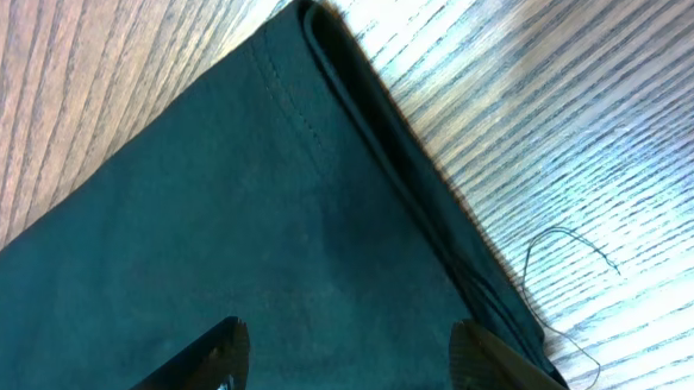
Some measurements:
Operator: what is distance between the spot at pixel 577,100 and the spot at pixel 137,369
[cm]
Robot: 28.5 cm
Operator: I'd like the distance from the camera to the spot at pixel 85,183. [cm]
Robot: 18.9 cm
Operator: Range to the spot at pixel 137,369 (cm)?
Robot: 25.0 cm
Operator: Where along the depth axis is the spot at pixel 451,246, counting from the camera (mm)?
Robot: 145 mm
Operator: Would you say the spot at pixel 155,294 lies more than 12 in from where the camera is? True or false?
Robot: false
